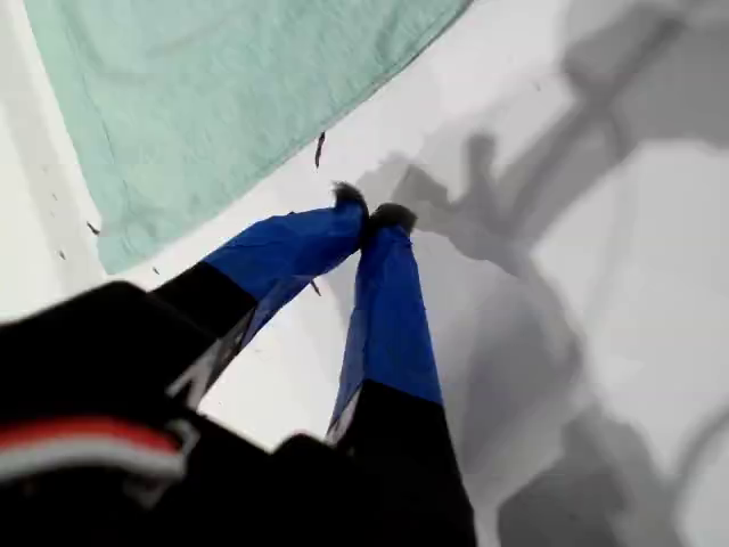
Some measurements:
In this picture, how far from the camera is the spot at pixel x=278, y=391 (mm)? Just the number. 230
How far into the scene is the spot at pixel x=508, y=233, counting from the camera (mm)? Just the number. 166
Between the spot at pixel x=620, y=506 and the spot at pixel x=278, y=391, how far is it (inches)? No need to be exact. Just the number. 5
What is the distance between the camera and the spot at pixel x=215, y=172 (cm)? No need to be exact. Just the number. 22
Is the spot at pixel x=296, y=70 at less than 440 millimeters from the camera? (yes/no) yes
